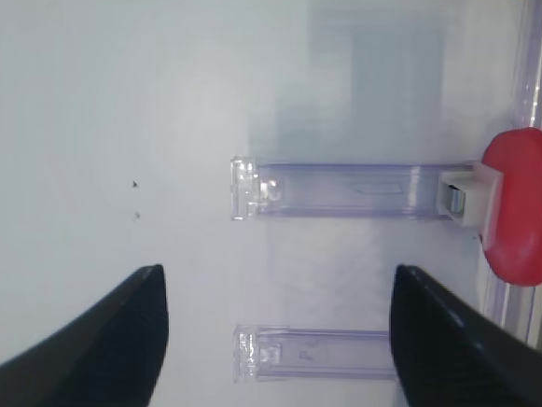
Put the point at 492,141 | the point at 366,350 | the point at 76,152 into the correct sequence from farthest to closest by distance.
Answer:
the point at 366,350 > the point at 76,152 > the point at 492,141

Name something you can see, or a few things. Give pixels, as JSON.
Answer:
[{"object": "clear rack", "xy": [350, 188]}]

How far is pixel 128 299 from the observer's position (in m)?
0.097

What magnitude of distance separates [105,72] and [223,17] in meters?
0.077

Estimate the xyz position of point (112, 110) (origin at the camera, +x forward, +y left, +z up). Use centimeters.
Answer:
(27.6, 9.6, 5.6)

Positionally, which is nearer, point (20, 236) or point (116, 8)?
point (116, 8)

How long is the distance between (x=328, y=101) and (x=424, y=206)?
89mm

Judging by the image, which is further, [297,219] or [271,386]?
[271,386]

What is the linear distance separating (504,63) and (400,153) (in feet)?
0.249

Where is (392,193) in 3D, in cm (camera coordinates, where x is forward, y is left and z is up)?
(28.2, -7.5, 0.6)

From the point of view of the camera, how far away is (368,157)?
277 mm

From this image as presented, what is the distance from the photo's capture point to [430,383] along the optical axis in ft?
0.315

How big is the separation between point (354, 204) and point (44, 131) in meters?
0.197

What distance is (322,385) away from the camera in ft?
1.054

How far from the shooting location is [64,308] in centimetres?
31.4

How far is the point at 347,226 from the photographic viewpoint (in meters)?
0.290

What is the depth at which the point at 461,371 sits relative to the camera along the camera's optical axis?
0.268 feet

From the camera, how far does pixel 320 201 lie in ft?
0.938
